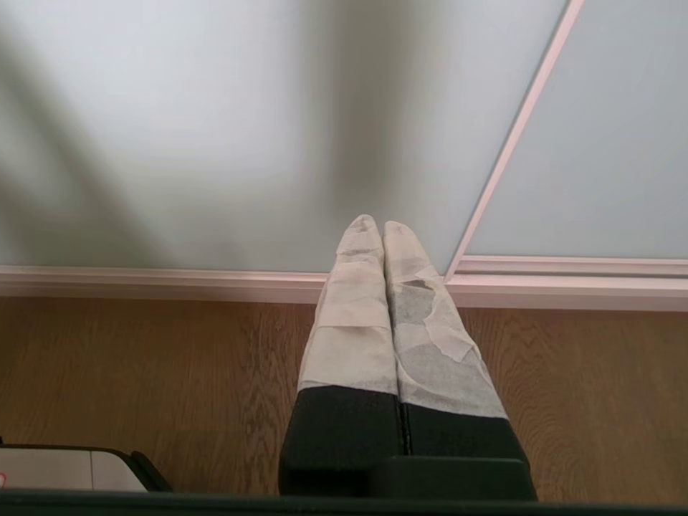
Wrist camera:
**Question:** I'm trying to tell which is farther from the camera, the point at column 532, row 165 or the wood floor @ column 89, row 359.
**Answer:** The wood floor @ column 89, row 359.

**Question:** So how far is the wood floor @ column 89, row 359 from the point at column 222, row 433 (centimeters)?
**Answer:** 26.9 cm.

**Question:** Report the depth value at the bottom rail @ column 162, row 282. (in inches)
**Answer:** 30.9 in.

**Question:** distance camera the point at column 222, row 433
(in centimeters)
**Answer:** 72.2 cm.

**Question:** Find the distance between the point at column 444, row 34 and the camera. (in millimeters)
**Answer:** 395 mm.

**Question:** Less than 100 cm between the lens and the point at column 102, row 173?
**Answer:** Yes.

